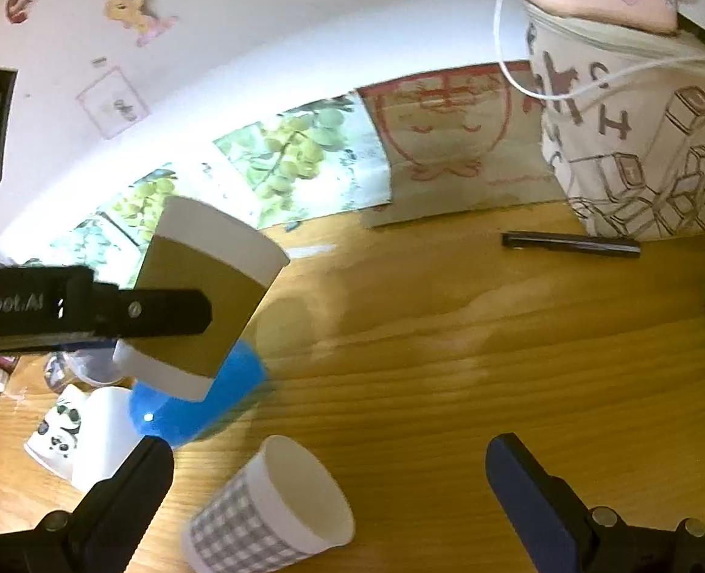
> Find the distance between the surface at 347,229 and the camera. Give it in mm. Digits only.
353
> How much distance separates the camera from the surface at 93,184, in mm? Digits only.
386
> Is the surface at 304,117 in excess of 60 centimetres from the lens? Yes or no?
No.
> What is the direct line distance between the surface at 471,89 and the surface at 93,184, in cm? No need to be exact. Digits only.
45
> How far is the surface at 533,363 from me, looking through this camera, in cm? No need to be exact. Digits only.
22
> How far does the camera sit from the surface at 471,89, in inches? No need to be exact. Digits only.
12
